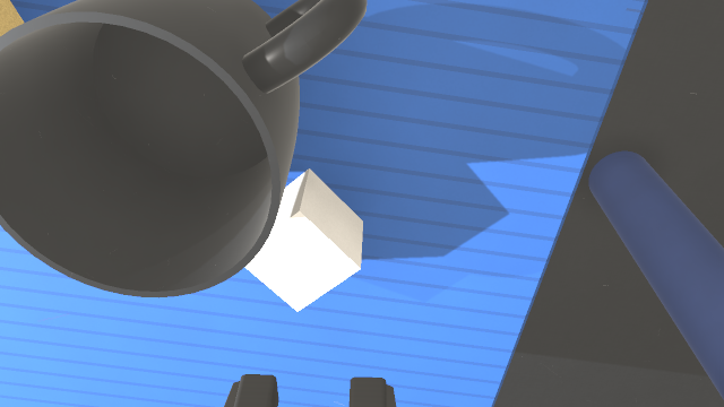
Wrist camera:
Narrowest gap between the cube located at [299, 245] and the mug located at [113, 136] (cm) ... 1
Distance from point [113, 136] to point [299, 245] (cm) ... 7
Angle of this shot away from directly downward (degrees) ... 31
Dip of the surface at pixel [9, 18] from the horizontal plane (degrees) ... 90
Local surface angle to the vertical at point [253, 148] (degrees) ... 90
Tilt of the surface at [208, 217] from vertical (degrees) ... 3
